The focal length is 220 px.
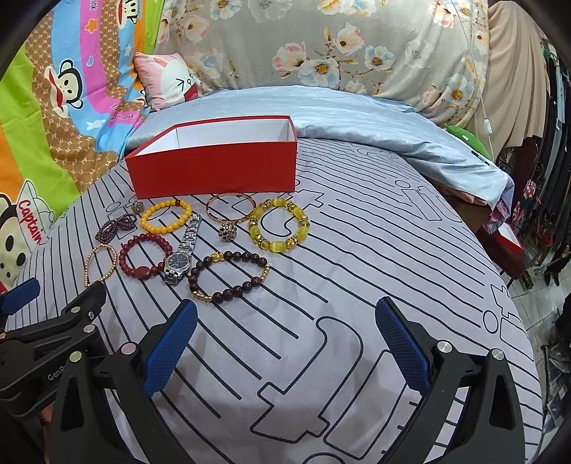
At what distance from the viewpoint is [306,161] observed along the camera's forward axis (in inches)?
13.76

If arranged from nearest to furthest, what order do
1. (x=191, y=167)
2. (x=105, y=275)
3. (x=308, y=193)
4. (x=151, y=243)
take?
(x=105, y=275)
(x=151, y=243)
(x=191, y=167)
(x=308, y=193)

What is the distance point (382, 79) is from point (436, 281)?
4.073ft

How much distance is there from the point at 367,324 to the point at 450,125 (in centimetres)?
126.6

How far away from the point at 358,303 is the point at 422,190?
0.243 meters

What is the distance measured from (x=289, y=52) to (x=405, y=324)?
49.82 inches

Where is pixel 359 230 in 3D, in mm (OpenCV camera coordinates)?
(76, -10, 221)

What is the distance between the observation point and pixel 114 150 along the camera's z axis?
0.399 meters

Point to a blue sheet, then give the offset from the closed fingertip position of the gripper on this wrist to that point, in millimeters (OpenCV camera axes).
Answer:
(357,117), offset (210, -404, 440)

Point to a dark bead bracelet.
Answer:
[228, 276]

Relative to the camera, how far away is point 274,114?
1.712ft

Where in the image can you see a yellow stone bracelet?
(280,225)

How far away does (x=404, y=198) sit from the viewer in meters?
0.273

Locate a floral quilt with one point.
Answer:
[321, 43]

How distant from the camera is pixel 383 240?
21.0 cm

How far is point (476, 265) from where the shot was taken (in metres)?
0.183

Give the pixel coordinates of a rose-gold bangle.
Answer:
(232, 207)

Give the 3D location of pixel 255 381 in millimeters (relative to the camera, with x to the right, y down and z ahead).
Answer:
(-19, 86, 114)

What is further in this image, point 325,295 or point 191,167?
point 191,167

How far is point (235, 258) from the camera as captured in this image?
0.188 m

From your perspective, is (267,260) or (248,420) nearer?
(248,420)

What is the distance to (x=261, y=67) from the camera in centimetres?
91.7
